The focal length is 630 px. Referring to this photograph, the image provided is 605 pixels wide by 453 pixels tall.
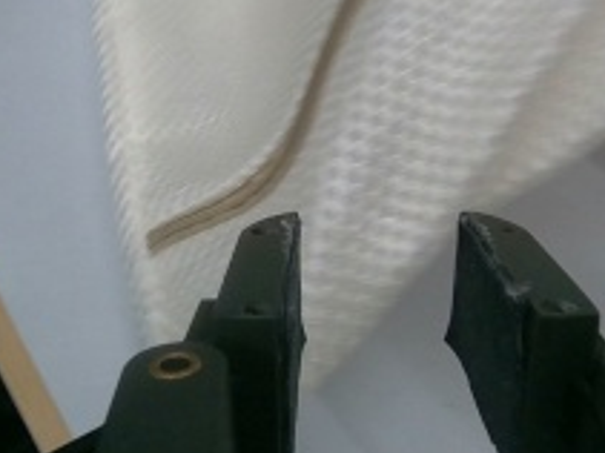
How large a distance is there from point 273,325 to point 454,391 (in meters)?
0.119

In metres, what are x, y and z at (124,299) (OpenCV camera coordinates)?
(-0.062, 0.026, 0.225)

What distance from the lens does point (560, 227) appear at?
20.1 centimetres

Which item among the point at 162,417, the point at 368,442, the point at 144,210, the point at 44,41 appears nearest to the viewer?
the point at 162,417

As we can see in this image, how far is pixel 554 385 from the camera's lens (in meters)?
0.073

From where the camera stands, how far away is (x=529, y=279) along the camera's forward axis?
8.0cm

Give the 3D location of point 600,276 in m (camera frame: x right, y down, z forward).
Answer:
(0.093, 0.016, 0.187)

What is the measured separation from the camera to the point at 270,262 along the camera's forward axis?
89mm

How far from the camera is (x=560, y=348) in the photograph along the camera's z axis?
2.83 inches

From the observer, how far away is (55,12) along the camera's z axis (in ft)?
1.101

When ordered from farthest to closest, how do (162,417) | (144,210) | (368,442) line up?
(144,210) > (368,442) > (162,417)

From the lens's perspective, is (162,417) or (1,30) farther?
(1,30)

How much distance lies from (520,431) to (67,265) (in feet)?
0.660

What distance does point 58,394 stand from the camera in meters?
0.210

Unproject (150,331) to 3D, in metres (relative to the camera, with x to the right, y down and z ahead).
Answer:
(-0.051, 0.036, 0.213)

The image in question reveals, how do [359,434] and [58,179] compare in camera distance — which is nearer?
[359,434]

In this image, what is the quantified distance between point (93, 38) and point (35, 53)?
0.099ft

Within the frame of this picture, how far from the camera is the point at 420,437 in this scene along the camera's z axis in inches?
6.80

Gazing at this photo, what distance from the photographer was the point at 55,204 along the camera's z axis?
0.258 m

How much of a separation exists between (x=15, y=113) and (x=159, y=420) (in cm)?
27.2

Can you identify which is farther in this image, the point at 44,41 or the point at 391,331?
the point at 44,41

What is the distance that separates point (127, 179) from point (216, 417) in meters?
0.197
